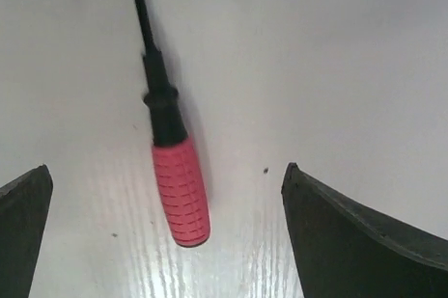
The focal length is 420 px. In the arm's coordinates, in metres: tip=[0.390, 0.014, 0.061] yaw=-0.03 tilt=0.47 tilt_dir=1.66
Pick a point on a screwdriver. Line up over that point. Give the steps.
Screwdriver: at (180, 180)
Where the gripper would land: (172, 128)
Offset right in the picture: about 0.004 m
Offset up in the picture: about -0.023 m
Picture right, in the arm's axes = (cos(yaw), sin(yaw)) = (cos(-0.03), sin(-0.03)) = (1.000, -0.030)
Picture up, in the arm's axes = (-sin(yaw), cos(yaw)) = (0.030, 1.000)
Move = offset right * picture right + offset up * picture up = 0.004 * (1.000, -0.030) + (-0.023) * (0.030, 1.000) = (0.003, -0.023) m
Goal = tip + move = (0.390, 0.014) + (0.003, -0.023) = (0.393, -0.009) m
Length of the move = sqrt(0.003^2 + (-0.023)^2) = 0.023 m
Already lined up (within 0.02 m)? 0.023 >= 0.02, so no
